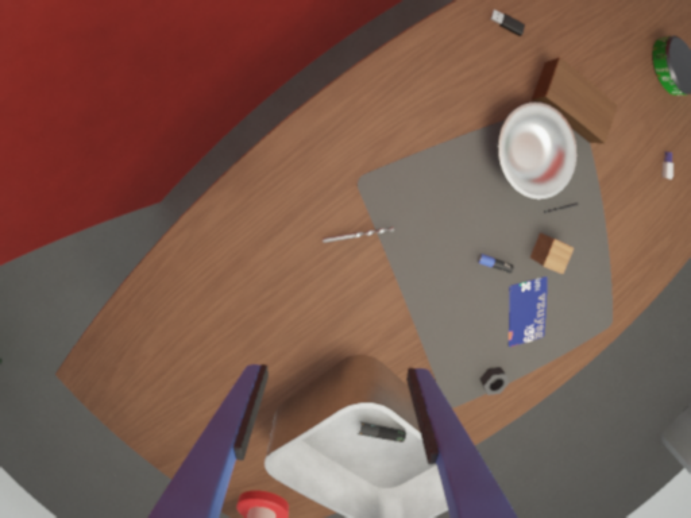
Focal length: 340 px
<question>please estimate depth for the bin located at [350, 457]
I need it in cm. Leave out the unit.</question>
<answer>44.0</answer>
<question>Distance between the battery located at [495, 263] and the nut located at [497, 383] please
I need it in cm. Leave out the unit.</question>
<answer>17.2</answer>
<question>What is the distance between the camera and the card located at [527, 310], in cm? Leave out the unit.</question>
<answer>37.4</answer>
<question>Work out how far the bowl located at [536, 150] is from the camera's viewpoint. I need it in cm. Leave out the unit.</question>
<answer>31.4</answer>
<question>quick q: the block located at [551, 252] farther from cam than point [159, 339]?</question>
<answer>No.</answer>
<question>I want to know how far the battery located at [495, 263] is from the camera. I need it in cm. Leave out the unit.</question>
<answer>34.4</answer>
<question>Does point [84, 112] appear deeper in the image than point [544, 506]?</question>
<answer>No.</answer>
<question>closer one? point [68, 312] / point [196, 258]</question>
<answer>point [196, 258]</answer>
